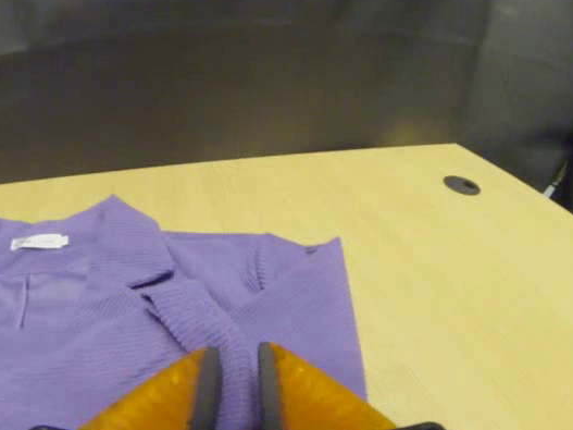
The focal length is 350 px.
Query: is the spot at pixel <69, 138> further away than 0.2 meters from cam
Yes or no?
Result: Yes.
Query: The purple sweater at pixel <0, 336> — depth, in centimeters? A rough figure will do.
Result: 17 centimeters.
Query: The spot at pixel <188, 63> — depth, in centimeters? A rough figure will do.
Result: 36 centimeters.
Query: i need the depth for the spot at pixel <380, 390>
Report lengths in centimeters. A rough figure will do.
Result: 18 centimeters.
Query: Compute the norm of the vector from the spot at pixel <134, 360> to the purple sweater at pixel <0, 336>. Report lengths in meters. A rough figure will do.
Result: 0.12 meters.
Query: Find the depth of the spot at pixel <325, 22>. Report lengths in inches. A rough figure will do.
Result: 15 inches.
